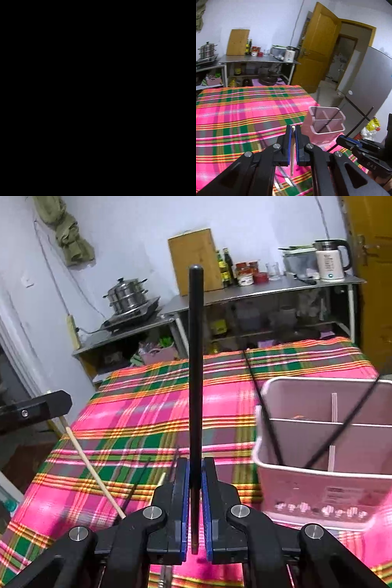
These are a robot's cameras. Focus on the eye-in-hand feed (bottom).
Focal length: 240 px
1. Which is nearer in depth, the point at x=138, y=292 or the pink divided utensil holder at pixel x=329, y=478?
Closer: the pink divided utensil holder at pixel x=329, y=478
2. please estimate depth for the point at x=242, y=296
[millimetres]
Roughly 1157 mm.
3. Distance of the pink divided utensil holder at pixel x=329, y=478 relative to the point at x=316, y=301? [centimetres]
Roughly 153.2 cm in a straight line.
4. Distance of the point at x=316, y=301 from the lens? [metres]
Maybe 1.356 m.
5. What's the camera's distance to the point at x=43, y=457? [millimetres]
Its depth is about 1656 mm.
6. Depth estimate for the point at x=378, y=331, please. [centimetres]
I'd estimate 116.8 cm.
